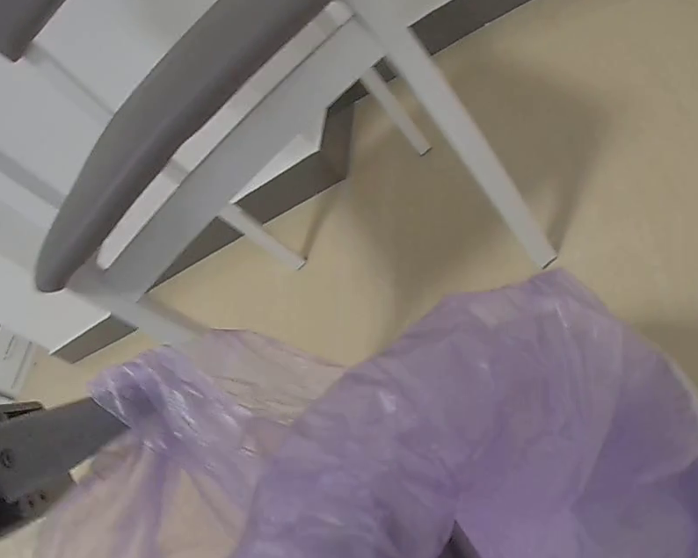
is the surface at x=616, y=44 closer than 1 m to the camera yes
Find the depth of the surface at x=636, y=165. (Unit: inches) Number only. 20.4
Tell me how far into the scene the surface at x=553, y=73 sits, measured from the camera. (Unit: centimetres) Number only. 70.3
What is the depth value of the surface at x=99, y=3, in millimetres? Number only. 665
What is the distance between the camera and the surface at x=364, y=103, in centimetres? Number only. 107.9
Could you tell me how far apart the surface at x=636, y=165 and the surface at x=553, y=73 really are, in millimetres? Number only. 281
